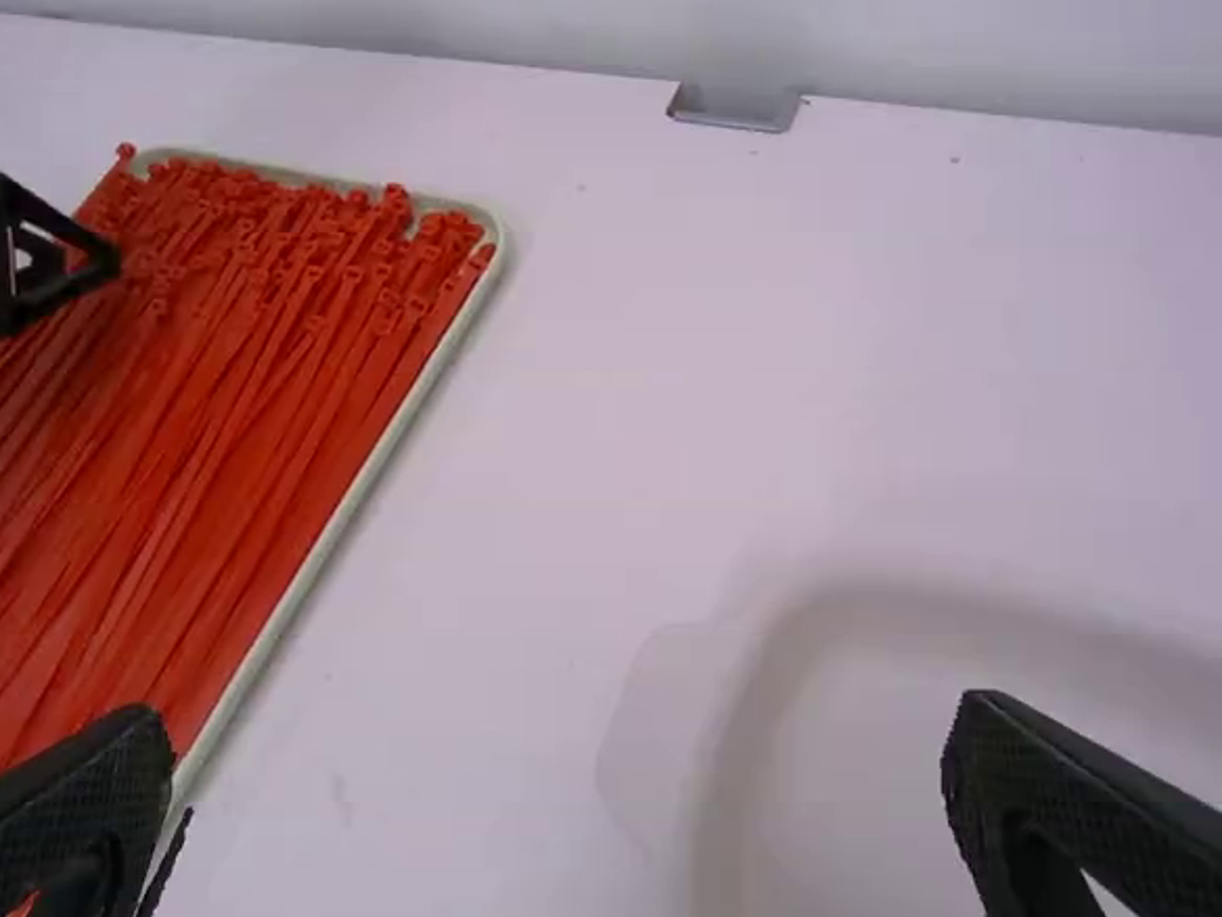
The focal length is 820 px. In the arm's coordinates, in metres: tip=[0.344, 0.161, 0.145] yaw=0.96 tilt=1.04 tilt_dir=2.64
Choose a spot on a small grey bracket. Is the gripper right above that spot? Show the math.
Small grey bracket: pixel (704, 107)
Where the gripper would land: (680, 884)
Error right in the image ≈ 0.043 m
Error up in the image ≈ 0.355 m
Image right, in the arm's axes = (cos(yaw), sin(yaw)) = (cos(0.96), sin(0.96)) = (0.574, 0.819)
Image up, in the arm's axes = (-sin(yaw), cos(yaw)) = (-0.819, 0.574)
Move = error right × image right + error up × image up = 0.043 × (0.574, 0.819) + 0.355 × (-0.819, 0.574) = (-0.266, 0.239) m
New position = tip + move = (0.344, 0.161) + (-0.266, 0.239) = (0.078, 0.400) m
Length of the move = √((-0.266)² + 0.239²) = 0.358 m
Lined up (within 0.02 m)? 0.358 ≥ 0.02, so no
